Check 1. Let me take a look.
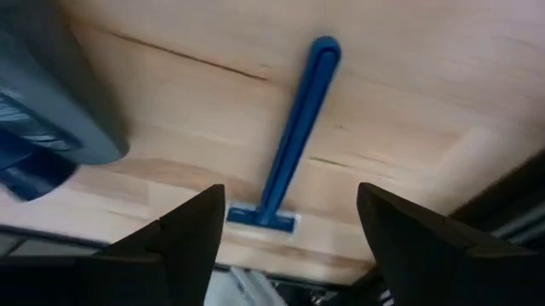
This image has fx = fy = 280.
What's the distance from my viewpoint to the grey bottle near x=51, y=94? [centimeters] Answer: 8.0cm
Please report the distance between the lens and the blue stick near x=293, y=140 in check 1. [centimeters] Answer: 11.8cm
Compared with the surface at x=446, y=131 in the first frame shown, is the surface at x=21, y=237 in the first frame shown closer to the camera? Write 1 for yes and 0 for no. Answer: 0
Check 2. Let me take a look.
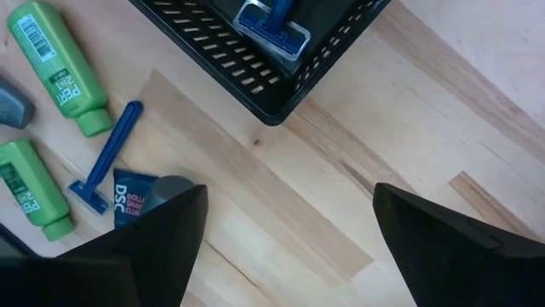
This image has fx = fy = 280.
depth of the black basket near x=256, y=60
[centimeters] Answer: 17.0cm
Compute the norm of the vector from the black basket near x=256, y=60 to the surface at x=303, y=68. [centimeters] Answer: 2.9cm
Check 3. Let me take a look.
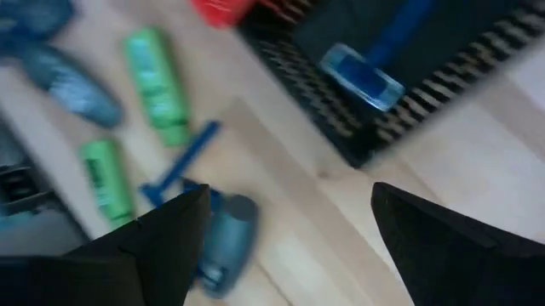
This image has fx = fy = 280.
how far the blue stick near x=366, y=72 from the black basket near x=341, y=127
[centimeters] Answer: 4.3cm
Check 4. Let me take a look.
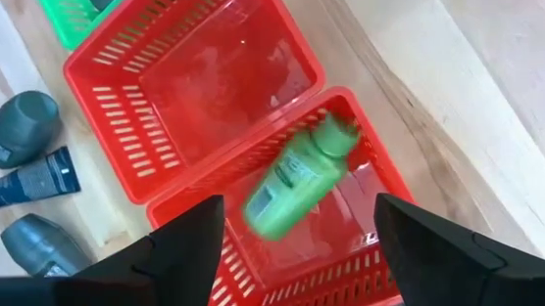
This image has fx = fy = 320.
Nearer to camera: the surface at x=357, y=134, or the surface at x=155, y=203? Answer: The surface at x=357, y=134
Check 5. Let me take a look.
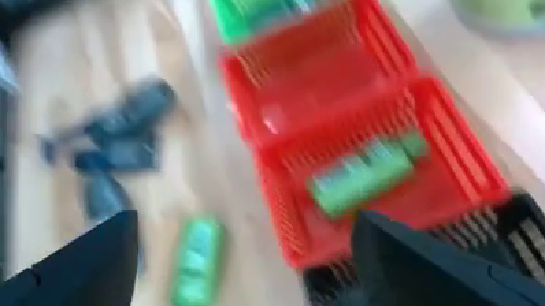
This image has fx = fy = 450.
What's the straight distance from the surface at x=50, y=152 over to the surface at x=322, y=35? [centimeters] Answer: 35.2cm
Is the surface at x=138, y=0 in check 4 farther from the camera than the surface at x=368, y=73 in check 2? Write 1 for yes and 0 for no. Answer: 1
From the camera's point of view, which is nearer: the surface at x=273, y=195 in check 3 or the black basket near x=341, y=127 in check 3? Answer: The black basket near x=341, y=127 in check 3
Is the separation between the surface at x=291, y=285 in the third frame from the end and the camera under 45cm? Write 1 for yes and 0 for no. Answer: 1
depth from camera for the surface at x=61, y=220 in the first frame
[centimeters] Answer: 19.7cm
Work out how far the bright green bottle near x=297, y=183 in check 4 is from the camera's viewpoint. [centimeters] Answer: 18.9cm
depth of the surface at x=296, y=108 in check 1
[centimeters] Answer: 10.8cm
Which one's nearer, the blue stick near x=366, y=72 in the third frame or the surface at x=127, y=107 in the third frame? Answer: The blue stick near x=366, y=72 in the third frame
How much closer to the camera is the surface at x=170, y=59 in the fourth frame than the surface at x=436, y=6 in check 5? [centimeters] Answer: 20.4cm
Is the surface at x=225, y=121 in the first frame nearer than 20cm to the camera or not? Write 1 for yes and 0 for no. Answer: 1
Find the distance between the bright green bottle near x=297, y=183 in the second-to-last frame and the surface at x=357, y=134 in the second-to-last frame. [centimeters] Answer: 4.5cm
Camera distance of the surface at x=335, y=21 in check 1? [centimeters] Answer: 8.8cm
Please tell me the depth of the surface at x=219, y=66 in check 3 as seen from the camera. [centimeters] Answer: 22.6cm
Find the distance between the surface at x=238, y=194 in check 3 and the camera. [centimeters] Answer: 24.3cm
